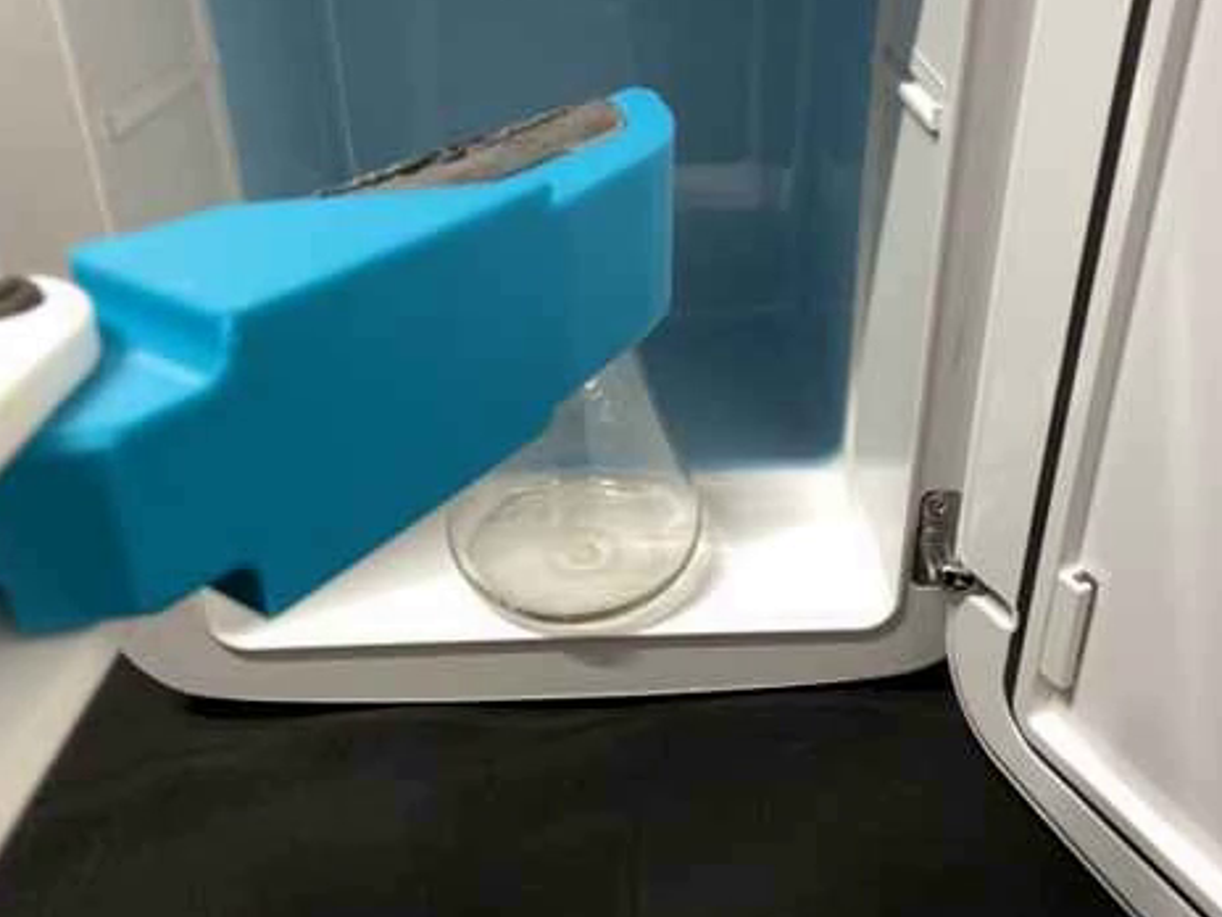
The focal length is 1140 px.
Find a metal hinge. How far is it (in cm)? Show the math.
Pixel: (938, 567)
Opposite edges: (948, 491), (948, 588)
Size in the image = 588 - 491 = 97 px
Real size ≈ 2.8 cm
Depth = focal length · real size / size in the image = 1140 · 2.8 / 97 = 32.9 cm
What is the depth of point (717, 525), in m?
0.402
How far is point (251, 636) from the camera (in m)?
0.354
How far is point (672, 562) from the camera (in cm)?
38.3
